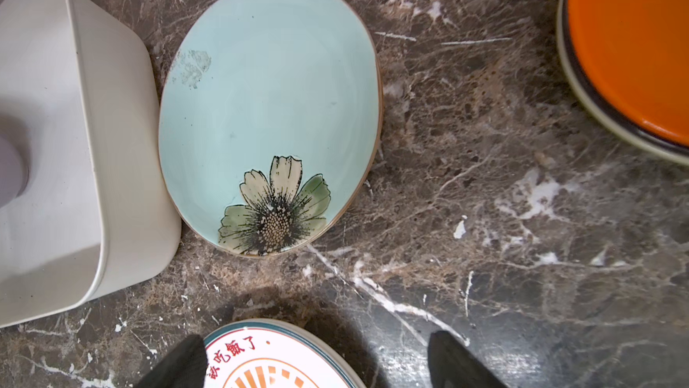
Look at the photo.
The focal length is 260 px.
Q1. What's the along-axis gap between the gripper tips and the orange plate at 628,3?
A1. Around 9.1 centimeters

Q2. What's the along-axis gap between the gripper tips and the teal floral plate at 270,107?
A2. Around 16.0 centimeters

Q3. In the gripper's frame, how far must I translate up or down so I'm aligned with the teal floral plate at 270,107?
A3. 5.3 centimeters up

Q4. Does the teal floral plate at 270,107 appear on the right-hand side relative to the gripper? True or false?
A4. False

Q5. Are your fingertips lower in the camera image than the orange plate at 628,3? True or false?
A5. True

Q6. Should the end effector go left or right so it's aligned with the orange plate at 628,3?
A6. Right

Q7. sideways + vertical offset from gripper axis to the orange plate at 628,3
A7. 15.3 centimeters right, 11.0 centimeters up

